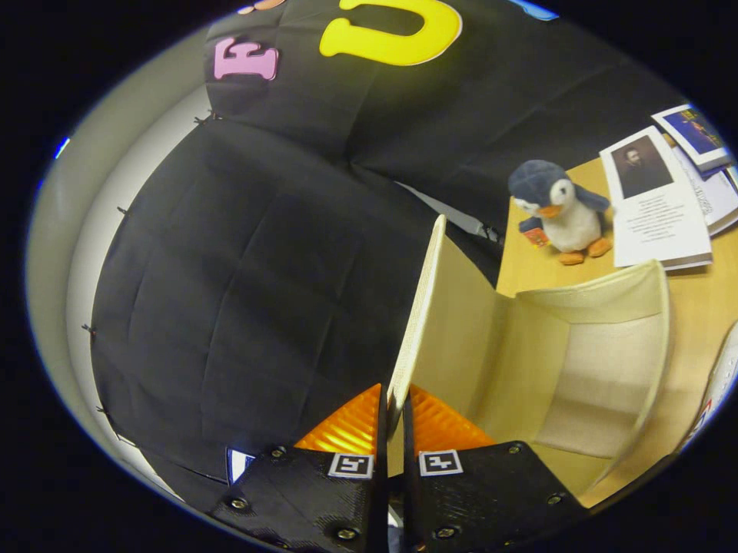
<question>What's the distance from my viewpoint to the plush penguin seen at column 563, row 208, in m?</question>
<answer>I'd say 0.275 m.</answer>
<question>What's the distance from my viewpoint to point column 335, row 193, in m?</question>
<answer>I'd say 0.891 m.</answer>
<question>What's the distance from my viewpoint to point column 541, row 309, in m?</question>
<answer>I'd say 0.287 m.</answer>
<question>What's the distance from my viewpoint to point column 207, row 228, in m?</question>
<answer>I'd say 0.739 m.</answer>
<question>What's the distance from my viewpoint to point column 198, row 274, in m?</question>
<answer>I'd say 0.707 m.</answer>
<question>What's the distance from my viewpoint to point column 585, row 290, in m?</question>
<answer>I'd say 0.207 m.</answer>
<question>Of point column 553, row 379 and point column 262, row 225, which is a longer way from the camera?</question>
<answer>Point column 262, row 225, I'd say.</answer>
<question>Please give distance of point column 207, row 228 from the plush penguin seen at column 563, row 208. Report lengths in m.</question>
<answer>The distance is about 0.970 m.</answer>
